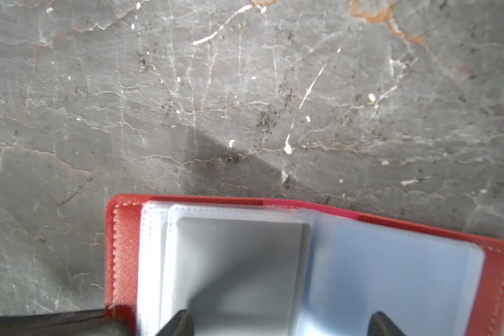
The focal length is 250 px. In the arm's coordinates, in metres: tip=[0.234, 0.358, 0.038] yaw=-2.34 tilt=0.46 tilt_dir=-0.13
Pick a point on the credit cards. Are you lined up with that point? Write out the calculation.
Credit cards: pixel (242, 267)
Spot straight below the gripper: (281, 321)
Error right in the image ~ -0.014 m
Error up in the image ~ 0.021 m
Image right, in the arm's axes = (cos(yaw), sin(yaw)) = (cos(-2.34), sin(-2.34)) = (-0.696, -0.718)
Image up, in the arm's axes = (-sin(yaw), cos(yaw)) = (0.718, -0.696)
Move = error right * image right + error up * image up = -0.014 * (-0.696, -0.718) + 0.021 * (0.718, -0.696) = (0.025, -0.005) m
Goal = tip + move = (0.234, 0.358) + (0.025, -0.005) = (0.259, 0.353) m
Distance to move = sqrt(0.025**2 + (-0.005)**2) = 0.025 m
Lined up (within 0.02 m)? 0.025 >= 0.02, so no
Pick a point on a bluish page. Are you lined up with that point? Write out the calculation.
Bluish page: pixel (393, 286)
Spot straight below the gripper: (281, 321)
Error right in the image ~ 0.042 m
Error up in the image ~ 0.011 m
Image right, in the arm's axes = (cos(yaw), sin(yaw)) = (cos(-2.34), sin(-2.34)) = (-0.696, -0.718)
Image up, in the arm's axes = (-sin(yaw), cos(yaw)) = (0.718, -0.696)
Move = error right * image right + error up * image up = 0.042 * (-0.696, -0.718) + 0.011 * (0.718, -0.696) = (-0.021, -0.038) m
Goal = tip + move = (0.234, 0.358) + (-0.021, -0.038) = (0.213, 0.320) m
Distance to move = sqrt((-0.021)**2 + (-0.038)**2) = 0.043 m
Lined up (within 0.02 m)? 0.043 >= 0.02, so no
